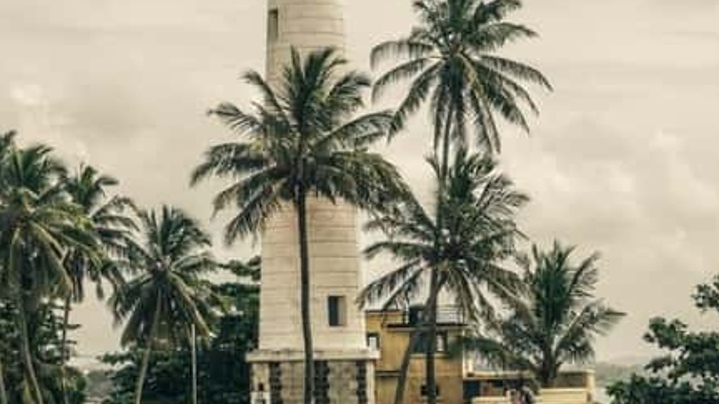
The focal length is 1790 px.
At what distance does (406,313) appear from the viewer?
74.9 meters

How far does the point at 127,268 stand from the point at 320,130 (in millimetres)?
19080

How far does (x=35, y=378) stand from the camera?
76966mm

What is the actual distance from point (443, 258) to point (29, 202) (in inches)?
675

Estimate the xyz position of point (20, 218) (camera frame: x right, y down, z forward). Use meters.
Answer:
(-13.43, 0.66, 70.55)

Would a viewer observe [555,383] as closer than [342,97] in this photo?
No

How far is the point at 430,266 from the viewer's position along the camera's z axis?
215 feet

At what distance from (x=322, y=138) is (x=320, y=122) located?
0.61m

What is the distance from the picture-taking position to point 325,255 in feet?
208

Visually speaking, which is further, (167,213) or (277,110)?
(167,213)

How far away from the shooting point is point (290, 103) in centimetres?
6150

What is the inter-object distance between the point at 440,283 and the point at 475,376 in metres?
11.8

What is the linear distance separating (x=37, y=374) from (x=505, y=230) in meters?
24.6

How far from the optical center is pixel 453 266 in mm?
65295

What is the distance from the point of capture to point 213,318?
77574mm

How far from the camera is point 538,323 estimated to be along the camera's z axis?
7301cm

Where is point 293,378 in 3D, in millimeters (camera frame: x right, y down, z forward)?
(-2320, 6222, 63104)

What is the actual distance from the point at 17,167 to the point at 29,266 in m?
4.28

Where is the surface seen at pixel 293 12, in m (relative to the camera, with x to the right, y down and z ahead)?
(-2.36, -6.81, 64.04)

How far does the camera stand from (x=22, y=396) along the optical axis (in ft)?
254
